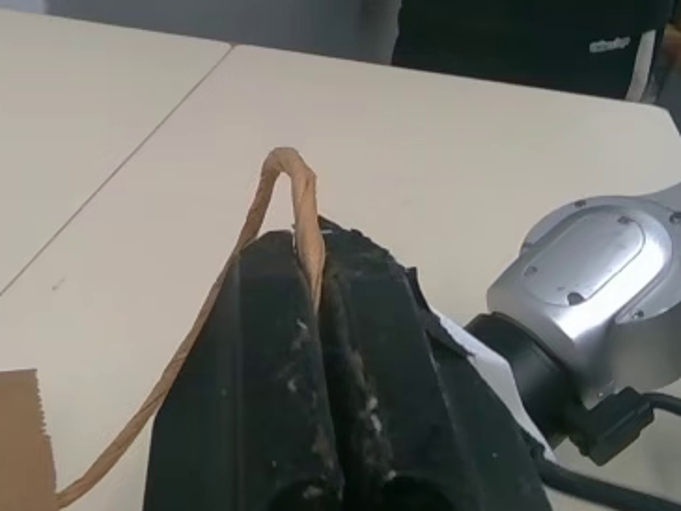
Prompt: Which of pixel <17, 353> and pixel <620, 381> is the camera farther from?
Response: pixel <17, 353>

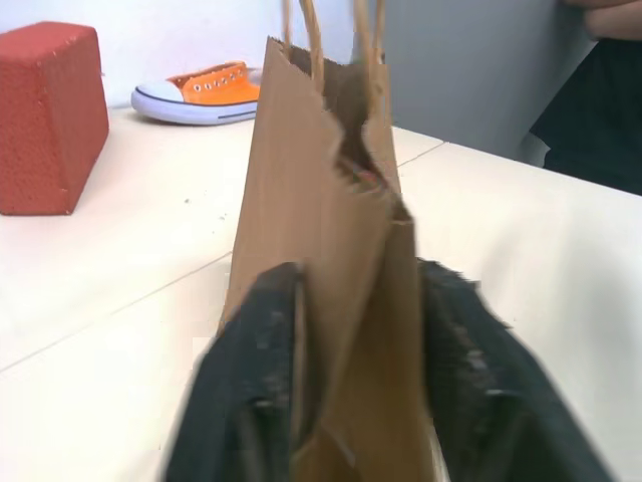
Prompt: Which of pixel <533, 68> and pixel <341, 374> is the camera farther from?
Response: pixel <533, 68>

